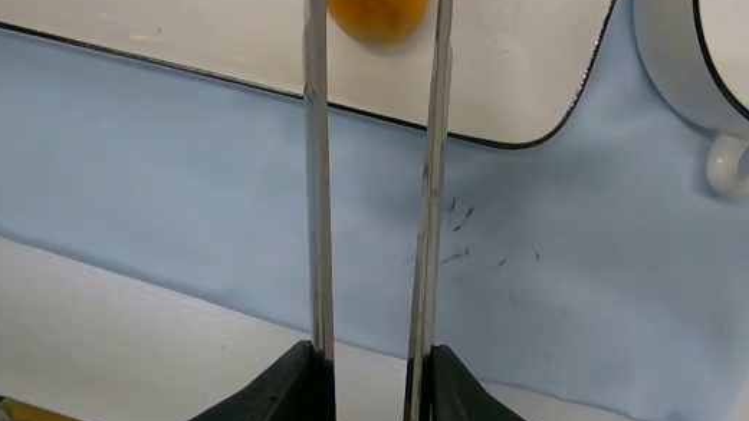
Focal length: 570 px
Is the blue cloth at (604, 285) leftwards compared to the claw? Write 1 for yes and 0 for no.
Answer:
0
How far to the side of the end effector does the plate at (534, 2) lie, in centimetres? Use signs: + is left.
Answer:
-5.4
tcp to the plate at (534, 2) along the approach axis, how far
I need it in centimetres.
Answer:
12.2
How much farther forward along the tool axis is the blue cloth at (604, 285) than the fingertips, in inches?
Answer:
3.0
